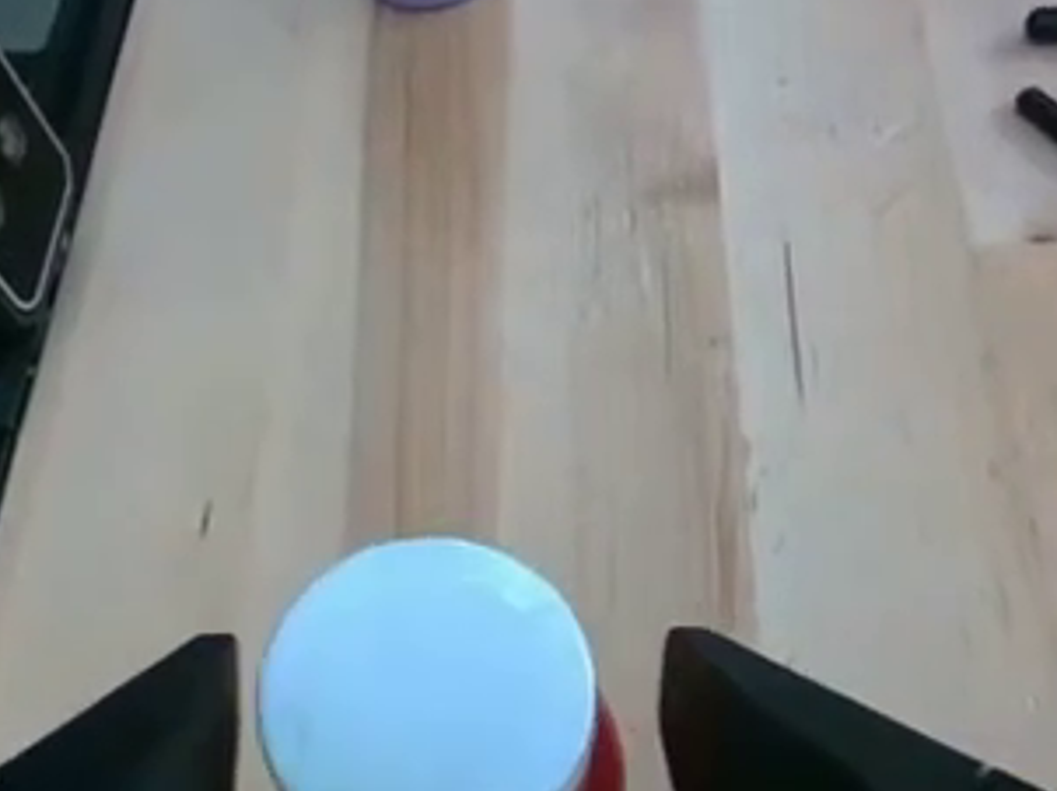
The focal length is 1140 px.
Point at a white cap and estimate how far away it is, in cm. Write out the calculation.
Pixel: (425, 680)
Endpoints: (260, 722), (593, 722)
Span in the image = 593 - 260 = 333 px
Real span ≈ 2.6 cm
Distance from the camera = focal length * real span / span in the image = 1140 * 2.6 / 333 = 8.9 cm
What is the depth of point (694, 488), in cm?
20.3
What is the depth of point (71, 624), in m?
0.208
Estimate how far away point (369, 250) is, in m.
0.240
